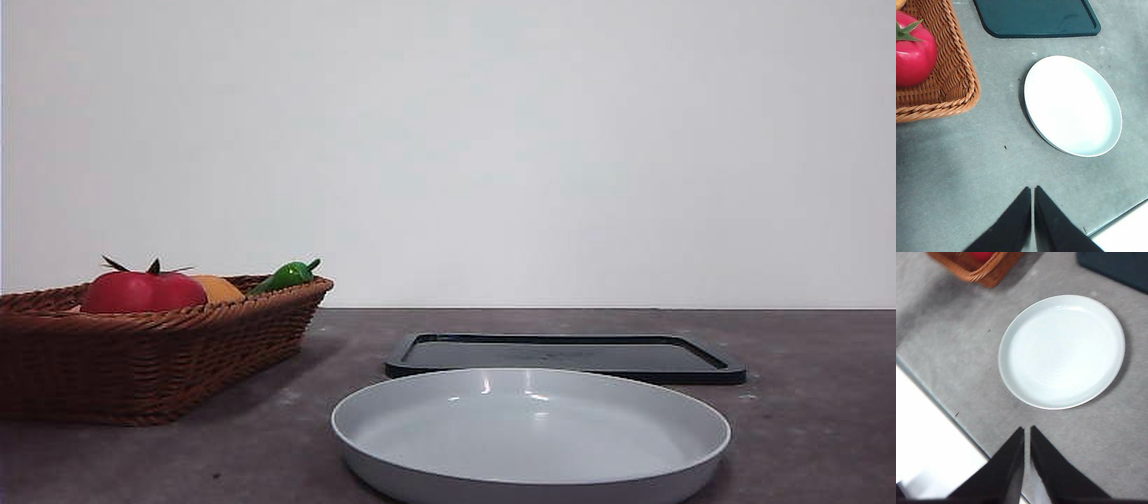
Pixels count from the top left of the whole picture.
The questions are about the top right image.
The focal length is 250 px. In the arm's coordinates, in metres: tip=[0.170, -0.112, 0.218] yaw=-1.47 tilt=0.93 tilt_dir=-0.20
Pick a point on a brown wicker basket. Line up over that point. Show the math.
Brown wicker basket: pixel (957, 82)
Where the gripper would land: (968, 240)
Gap right in the picture ≈ -0.043 m
Gap up in the picture ≈ 0.172 m
Picture right, in the arm's axes = (cos(yaw), sin(yaw)) = (cos(-1.47), sin(-1.47)) = (0.101, -0.995)
Picture up, in the arm's axes = (-sin(yaw), cos(yaw)) = (0.995, 0.101)
Move = gap right · picture right + gap up · picture up = -0.043 · (0.101, -0.995) + 0.172 · (0.995, 0.101) = (0.167, 0.060) m
Target = tip + move = (0.170, -0.112) + (0.167, 0.060) = (0.337, -0.052) m
Distance to move = √(0.167² + 0.060²) = 0.177 m
Lined up to begin with (within 0.02 m)? 0.177 ≥ 0.02, so no
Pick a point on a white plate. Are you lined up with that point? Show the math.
White plate: pixel (1073, 104)
Where the gripper would land: (968, 240)
Gap right in the picture ≈ 0.150 m
Gap up in the picture ≈ 0.220 m
Picture right, in the arm's axes = (cos(yaw), sin(yaw)) = (cos(-1.47), sin(-1.47)) = (0.101, -0.995)
Picture up, in the arm's axes = (-sin(yaw), cos(yaw)) = (0.995, 0.101)
Move = gap right · picture right + gap up · picture up = 0.150 · (0.101, -0.995) + 0.220 · (0.995, 0.101) = (0.234, -0.127) m
Target = tip + move = (0.170, -0.112) + (0.234, -0.127) = (0.404, -0.239) m
Distance to move = √(0.234² + (-0.127)²) = 0.266 m
Lined up (within 0.02 m)? 0.266 ≥ 0.02, so no
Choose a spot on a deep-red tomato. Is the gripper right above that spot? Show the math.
Deep-red tomato: pixel (898, 47)
Where the gripper would land: (968, 240)
Gap right in the picture ≈ -0.106 m
Gap up in the picture ≈ 0.167 m
Picture right, in the arm's axes = (cos(yaw), sin(yaw)) = (cos(-1.47), sin(-1.47)) = (0.101, -0.995)
Picture up, in the arm's axes = (-sin(yaw), cos(yaw)) = (0.995, 0.101)
Move = gap right · picture right + gap up · picture up = -0.106 · (0.101, -0.995) + 0.167 · (0.995, 0.101) = (0.155, 0.122) m
Target = tip + move = (0.170, -0.112) + (0.155, 0.122) = (0.325, 0.010) m
Distance to move = √(0.155² + 0.122²) = 0.197 m
Lined up (within 0.02 m)? 0.197 ≥ 0.02, so no
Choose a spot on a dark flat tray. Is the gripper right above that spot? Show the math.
Dark flat tray: pixel (1037, 18)
Where the gripper would land: (968, 240)
Gap right in the picture ≈ 0.078 m
Gap up in the picture ≈ 0.392 m
Picture right, in the arm's axes = (cos(yaw), sin(yaw)) = (cos(-1.47), sin(-1.47)) = (0.101, -0.995)
Picture up, in the arm's axes = (-sin(yaw), cos(yaw)) = (0.995, 0.101)
Move = gap right · picture right + gap up · picture up = 0.078 · (0.101, -0.995) + 0.392 · (0.995, 0.101) = (0.398, -0.038) m
Target = tip + move = (0.170, -0.112) + (0.398, -0.038) = (0.568, -0.150) m
Distance to move = √(0.398² + (-0.038)²) = 0.400 m
Lined up (within 0.02 m)? 0.400 ≥ 0.02, so no
